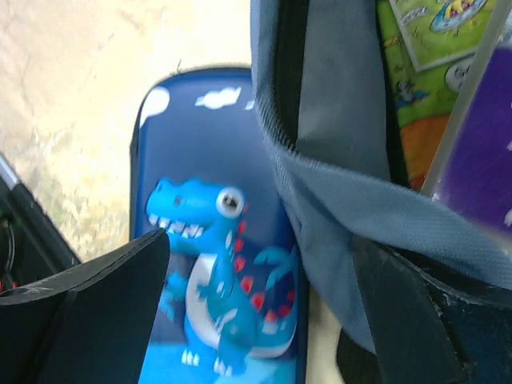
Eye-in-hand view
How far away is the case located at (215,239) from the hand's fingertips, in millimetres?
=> The gap is 26 millimetres.
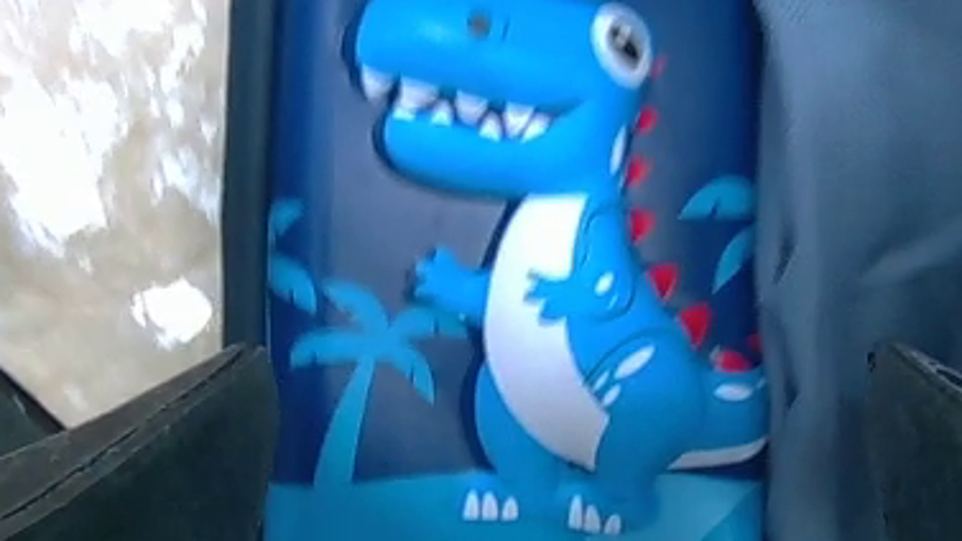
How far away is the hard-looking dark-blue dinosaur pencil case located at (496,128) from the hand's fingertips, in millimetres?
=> The gap is 46 millimetres.
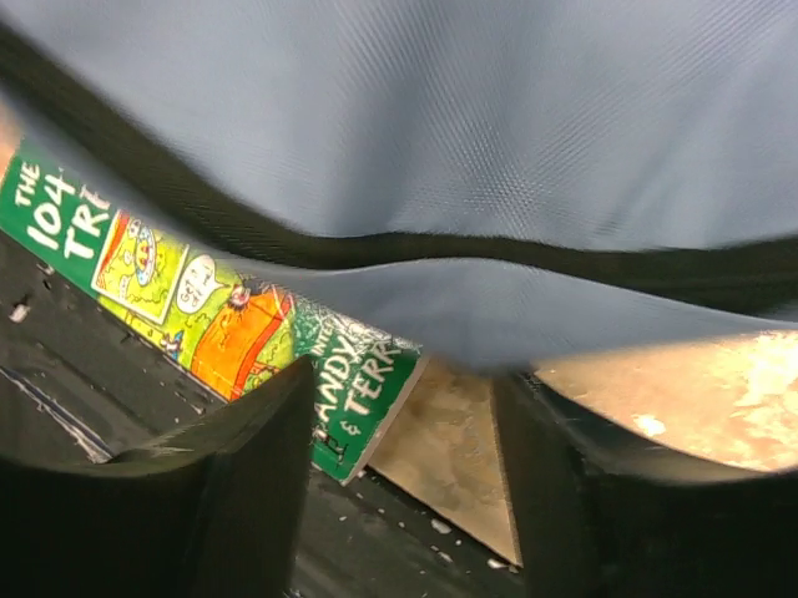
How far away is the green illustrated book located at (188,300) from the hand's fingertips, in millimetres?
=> The gap is 96 millimetres.
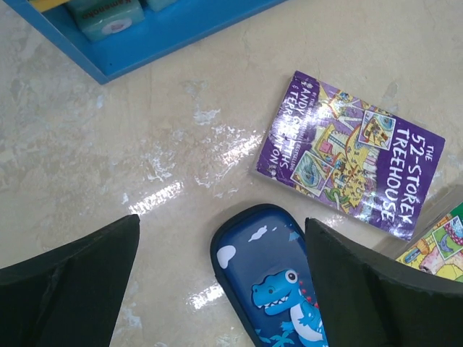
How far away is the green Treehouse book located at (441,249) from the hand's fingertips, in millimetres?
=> The gap is 303 millimetres.
